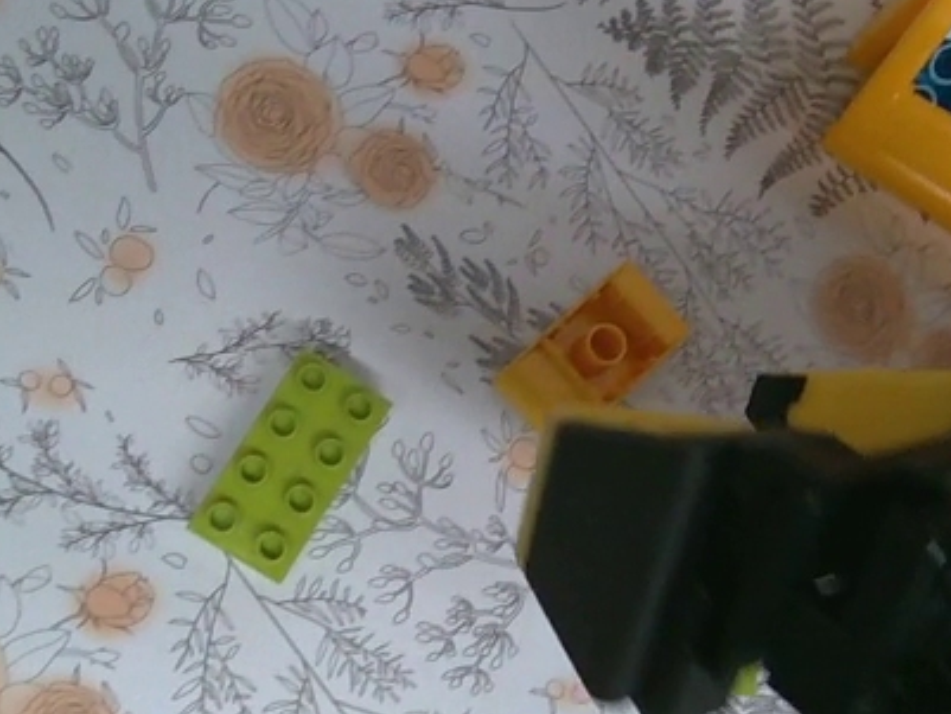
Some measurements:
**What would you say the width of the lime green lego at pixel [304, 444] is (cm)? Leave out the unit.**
3.1

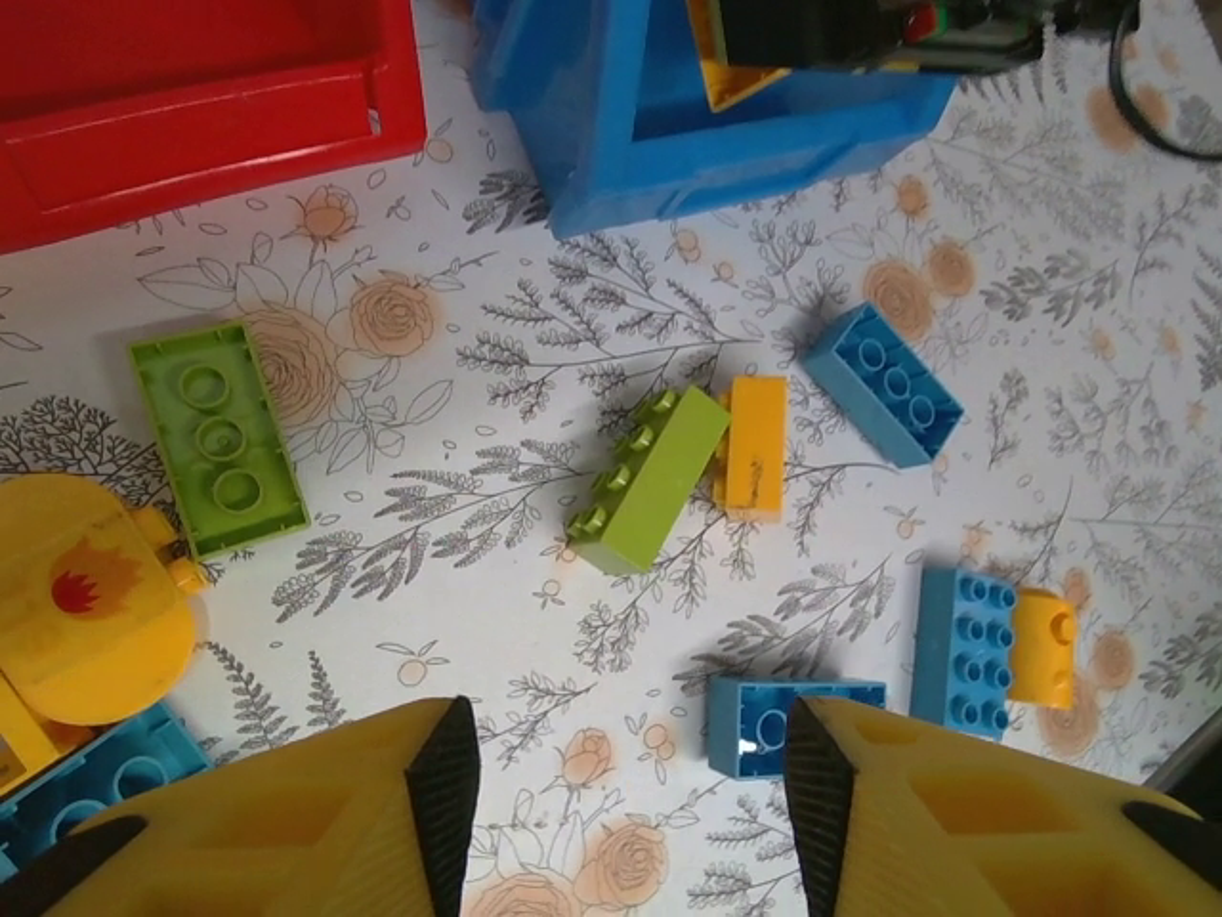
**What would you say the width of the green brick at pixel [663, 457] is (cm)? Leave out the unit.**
2.7

